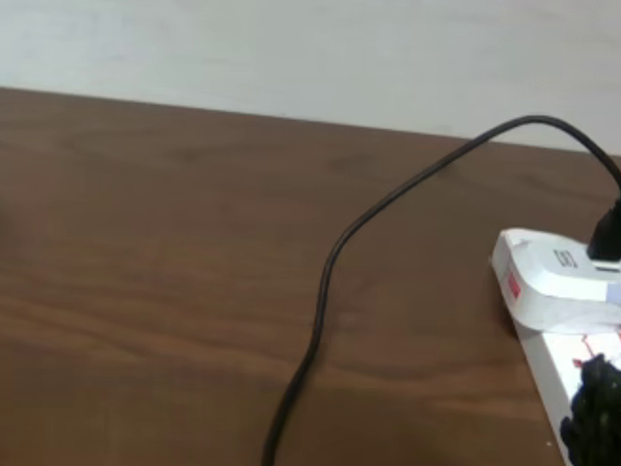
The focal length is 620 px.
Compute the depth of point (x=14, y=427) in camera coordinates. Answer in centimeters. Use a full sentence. From where the picture was taken, point (x=14, y=427) is about 28.0 centimeters away.
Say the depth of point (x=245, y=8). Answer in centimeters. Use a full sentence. Point (x=245, y=8) is at a depth of 55.2 centimeters.
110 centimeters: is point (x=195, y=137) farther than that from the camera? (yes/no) no
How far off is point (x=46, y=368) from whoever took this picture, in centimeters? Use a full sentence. Point (x=46, y=368) is at a depth of 31.1 centimeters.
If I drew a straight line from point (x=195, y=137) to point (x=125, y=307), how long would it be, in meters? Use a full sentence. As the crow flies, point (x=195, y=137) to point (x=125, y=307) is 0.240 meters.
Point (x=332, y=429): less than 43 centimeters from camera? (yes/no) yes
